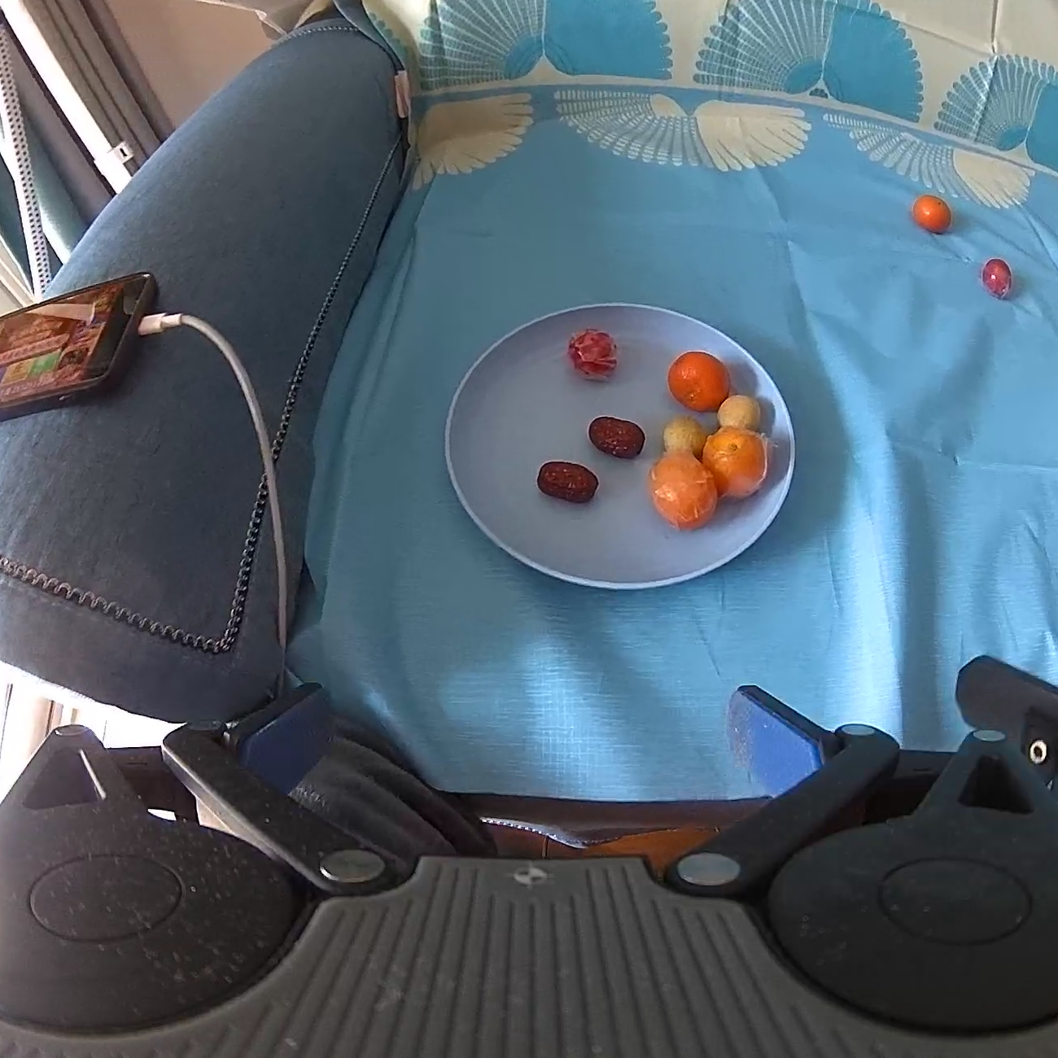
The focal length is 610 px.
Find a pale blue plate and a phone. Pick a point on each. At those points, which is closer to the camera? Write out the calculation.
Pale blue plate: at (487, 505), depth ≈ 32.6 cm
Phone: at (42, 349), depth ≈ 22.6 cm
Depths: 22.6 < 32.6
Closer: phone
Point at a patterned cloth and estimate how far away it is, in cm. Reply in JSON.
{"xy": [877, 487], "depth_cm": 31.6}
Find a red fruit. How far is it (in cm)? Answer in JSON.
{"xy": [996, 278], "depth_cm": 36.4}
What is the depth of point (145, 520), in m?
0.23
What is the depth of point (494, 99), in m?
0.52
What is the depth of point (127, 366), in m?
0.23
